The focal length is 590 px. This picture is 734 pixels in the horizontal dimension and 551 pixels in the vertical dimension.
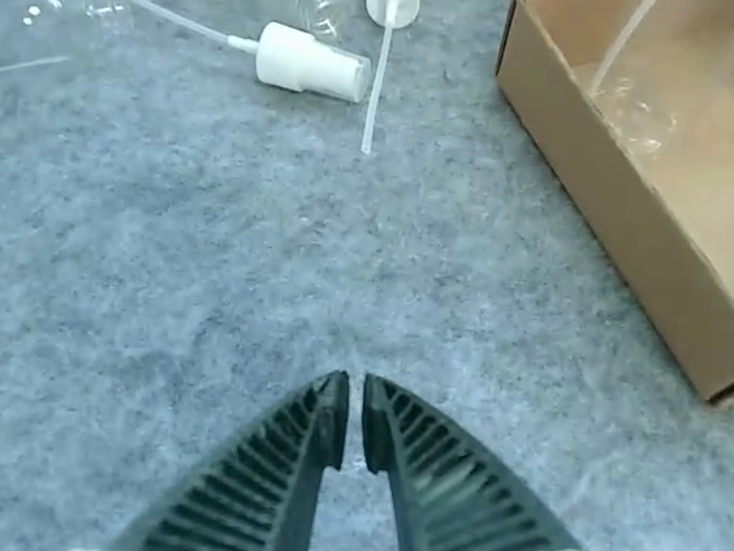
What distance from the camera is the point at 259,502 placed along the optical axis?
8.9cm

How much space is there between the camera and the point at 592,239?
20.5 centimetres

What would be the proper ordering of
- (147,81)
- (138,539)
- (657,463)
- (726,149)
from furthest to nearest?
(147,81), (726,149), (657,463), (138,539)

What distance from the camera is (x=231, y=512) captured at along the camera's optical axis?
8.7 centimetres

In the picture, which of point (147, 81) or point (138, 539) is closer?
point (138, 539)

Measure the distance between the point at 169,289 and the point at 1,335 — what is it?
0.05m

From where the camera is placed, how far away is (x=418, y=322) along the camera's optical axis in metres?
0.19

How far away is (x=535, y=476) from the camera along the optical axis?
16.5 cm

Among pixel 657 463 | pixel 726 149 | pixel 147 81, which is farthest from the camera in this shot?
pixel 147 81

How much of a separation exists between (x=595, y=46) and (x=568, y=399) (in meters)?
0.15

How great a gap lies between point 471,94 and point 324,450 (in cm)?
17.5

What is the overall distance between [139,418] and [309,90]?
0.14m

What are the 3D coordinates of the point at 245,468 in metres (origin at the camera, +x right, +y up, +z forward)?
(-0.020, -0.031, 0.096)

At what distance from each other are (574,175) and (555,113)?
2.3cm

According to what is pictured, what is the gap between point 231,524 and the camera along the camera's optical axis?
3.28 inches

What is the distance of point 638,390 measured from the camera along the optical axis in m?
0.18

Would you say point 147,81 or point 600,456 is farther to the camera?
point 147,81

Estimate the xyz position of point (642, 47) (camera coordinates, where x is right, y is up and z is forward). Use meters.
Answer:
(0.119, 0.098, 0.250)

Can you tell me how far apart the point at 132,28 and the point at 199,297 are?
0.14 m

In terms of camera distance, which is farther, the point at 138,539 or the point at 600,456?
the point at 600,456

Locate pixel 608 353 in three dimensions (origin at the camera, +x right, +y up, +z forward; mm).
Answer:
(76, -25, 183)

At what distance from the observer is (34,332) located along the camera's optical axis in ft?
0.62

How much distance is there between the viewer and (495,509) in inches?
3.46
